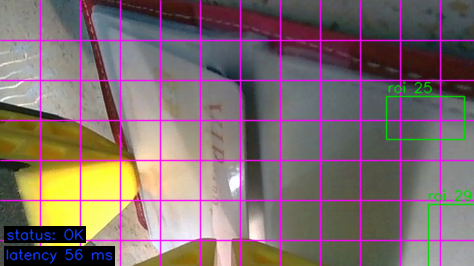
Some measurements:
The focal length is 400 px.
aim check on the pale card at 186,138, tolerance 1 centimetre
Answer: No.
